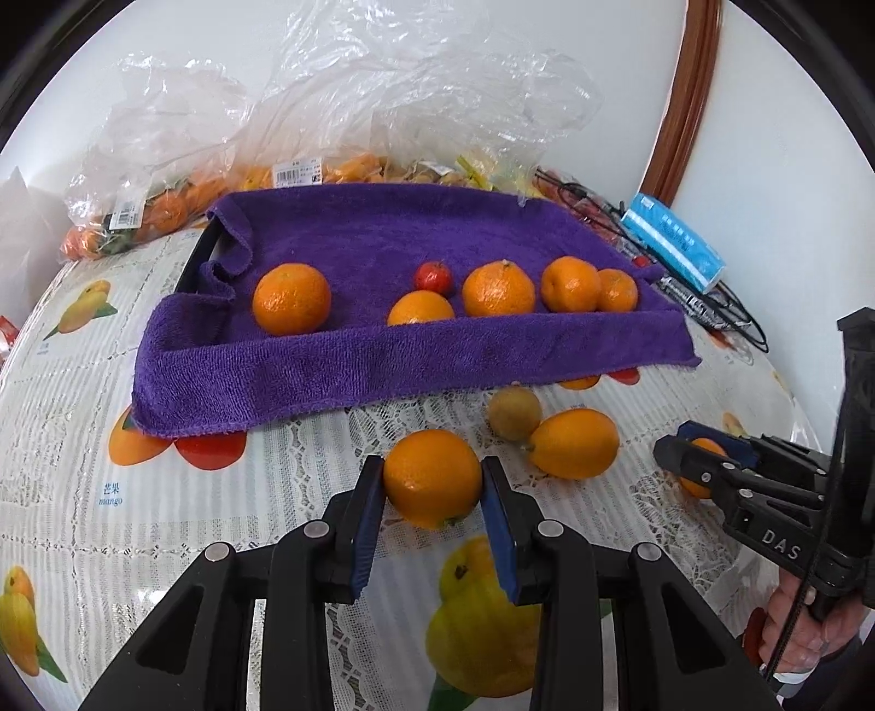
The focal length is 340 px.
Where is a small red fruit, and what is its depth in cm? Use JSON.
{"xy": [432, 277], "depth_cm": 19.6}
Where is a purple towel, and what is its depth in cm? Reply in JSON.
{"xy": [208, 371], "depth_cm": 10.8}
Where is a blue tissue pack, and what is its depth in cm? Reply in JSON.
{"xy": [648, 220], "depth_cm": 34.7}
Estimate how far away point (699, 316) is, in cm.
28.8
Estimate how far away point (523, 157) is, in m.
0.252
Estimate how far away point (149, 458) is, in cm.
10.8
